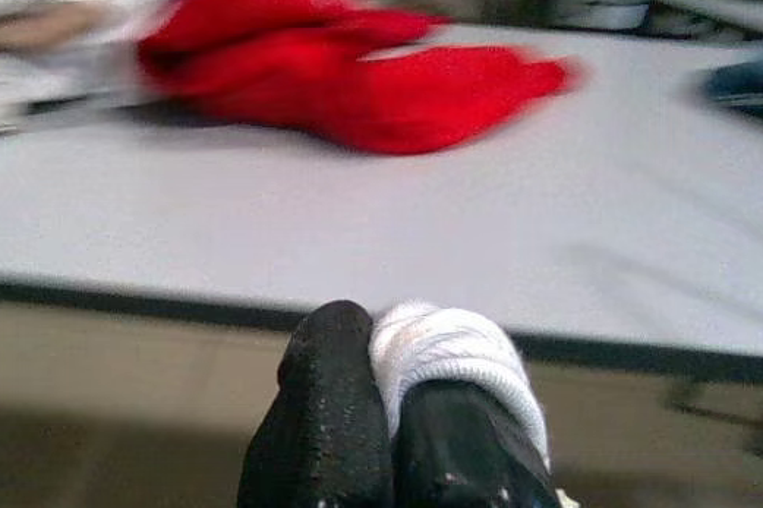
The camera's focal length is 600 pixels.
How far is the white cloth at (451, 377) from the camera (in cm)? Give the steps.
Physical size ~ 2.0 cm
Opposite edges: (371, 362), (532, 393)
Apparent size = sqrt((532 - 371)**2 + (393 - 362)**2) = 164 px
Depth = focal length * physical size / apparent size = 600 * 2.0 / 164 = 7.3 cm
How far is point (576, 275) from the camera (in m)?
0.299
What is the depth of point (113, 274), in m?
0.281
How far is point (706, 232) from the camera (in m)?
0.343
